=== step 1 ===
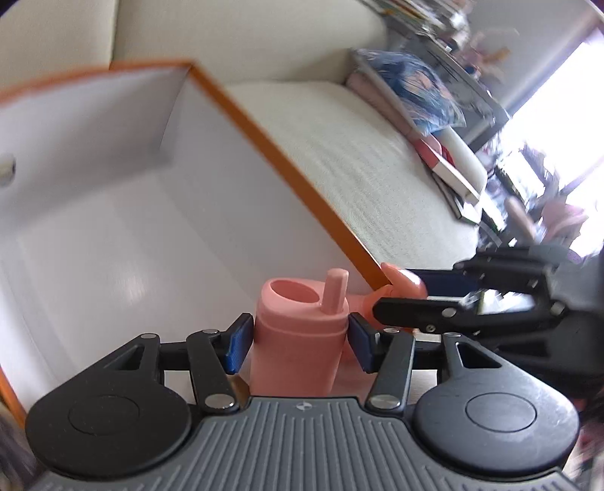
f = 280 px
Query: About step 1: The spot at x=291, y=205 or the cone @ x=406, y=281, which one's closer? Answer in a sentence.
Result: Between the cone @ x=406, y=281 and the spot at x=291, y=205, the one closer to the camera is the cone @ x=406, y=281.
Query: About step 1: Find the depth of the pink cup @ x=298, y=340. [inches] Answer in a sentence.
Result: Measured from the camera, the pink cup @ x=298, y=340 is 4.7 inches away.
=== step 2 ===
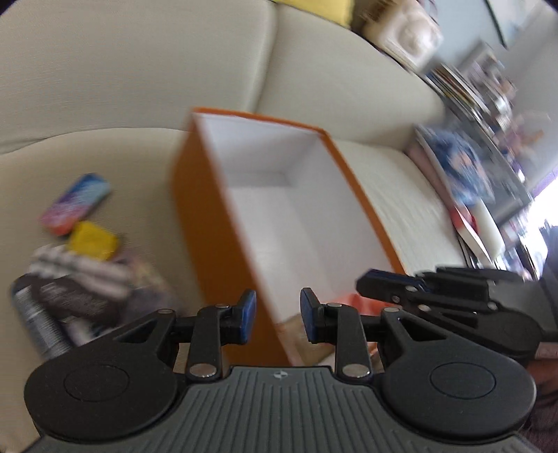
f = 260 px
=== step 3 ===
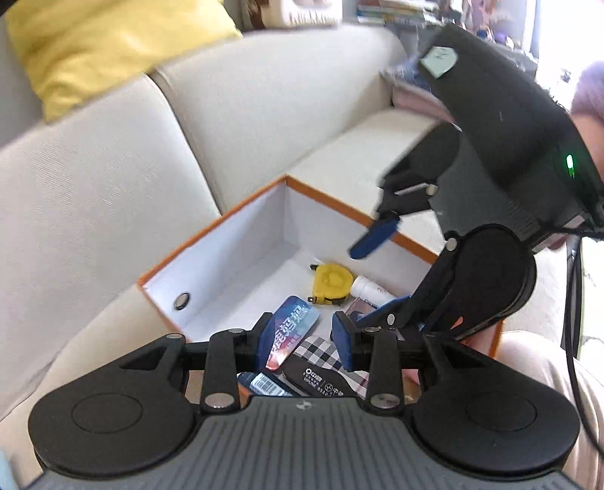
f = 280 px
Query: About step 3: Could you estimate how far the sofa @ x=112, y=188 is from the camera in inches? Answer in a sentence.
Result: In camera coordinates, the sofa @ x=112, y=188 has a depth of 13.6 inches.
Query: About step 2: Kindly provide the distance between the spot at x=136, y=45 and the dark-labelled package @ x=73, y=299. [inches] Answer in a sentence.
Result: The actual distance between the spot at x=136, y=45 and the dark-labelled package @ x=73, y=299 is close to 14.5 inches.
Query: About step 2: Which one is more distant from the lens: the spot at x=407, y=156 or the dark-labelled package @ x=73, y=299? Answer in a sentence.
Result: Measured from the camera, the farther of the spot at x=407, y=156 and the dark-labelled package @ x=73, y=299 is the spot at x=407, y=156.
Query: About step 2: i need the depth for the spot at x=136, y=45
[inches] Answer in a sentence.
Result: The z-distance from the camera to the spot at x=136, y=45 is 10.8 inches.
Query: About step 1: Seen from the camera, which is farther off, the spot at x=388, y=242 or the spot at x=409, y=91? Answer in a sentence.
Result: In terms of distance to the camera, between the spot at x=388, y=242 and the spot at x=409, y=91 the larger belongs to the spot at x=409, y=91.
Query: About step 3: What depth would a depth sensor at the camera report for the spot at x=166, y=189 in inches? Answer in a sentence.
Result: The scene depth at the spot at x=166, y=189 is 16.1 inches.
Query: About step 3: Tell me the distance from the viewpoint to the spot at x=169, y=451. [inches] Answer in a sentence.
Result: Relative to the camera, the spot at x=169, y=451 sits at a depth of 1.6 inches.
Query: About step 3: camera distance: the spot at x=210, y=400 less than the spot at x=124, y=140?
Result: Yes.
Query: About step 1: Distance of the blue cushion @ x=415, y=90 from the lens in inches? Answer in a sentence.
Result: Along the camera's viewing axis, the blue cushion @ x=415, y=90 is 24.7 inches out.
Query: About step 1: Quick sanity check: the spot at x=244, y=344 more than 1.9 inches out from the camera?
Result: Yes.
